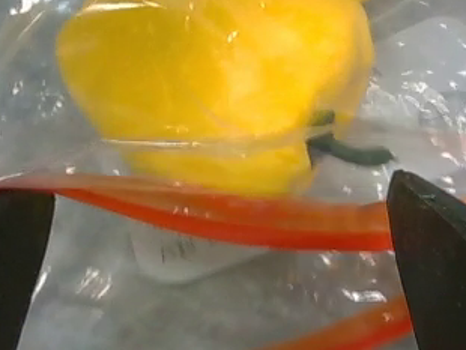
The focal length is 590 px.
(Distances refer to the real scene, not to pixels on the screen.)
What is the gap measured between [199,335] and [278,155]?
0.268 feet

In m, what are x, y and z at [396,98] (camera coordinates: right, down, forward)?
(0.058, -0.027, 0.207)

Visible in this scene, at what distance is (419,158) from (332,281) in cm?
5.2

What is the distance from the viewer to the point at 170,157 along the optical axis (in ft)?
0.514

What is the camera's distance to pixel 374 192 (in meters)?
0.205

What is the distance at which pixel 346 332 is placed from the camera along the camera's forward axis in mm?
203

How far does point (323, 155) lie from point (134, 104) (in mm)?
76

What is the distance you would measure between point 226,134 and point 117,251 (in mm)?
77

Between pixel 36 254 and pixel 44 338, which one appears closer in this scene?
pixel 36 254

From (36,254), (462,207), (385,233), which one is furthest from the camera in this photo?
(385,233)

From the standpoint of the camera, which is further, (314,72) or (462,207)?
(314,72)

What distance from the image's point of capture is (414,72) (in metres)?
0.207

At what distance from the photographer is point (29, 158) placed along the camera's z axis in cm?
21.2

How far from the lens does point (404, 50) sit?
20.8cm

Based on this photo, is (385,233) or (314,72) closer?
(314,72)

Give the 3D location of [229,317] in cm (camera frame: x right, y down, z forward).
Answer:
(-0.1, 4.8, 20.5)

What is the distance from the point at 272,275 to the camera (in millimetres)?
206

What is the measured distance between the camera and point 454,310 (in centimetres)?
10.7

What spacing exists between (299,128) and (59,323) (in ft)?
0.370

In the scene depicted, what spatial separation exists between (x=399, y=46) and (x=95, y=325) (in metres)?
0.144

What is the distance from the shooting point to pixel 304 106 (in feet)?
0.500

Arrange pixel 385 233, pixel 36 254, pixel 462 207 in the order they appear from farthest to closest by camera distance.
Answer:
pixel 385 233
pixel 36 254
pixel 462 207

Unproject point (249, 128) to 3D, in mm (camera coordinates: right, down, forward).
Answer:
(4, -12, 152)
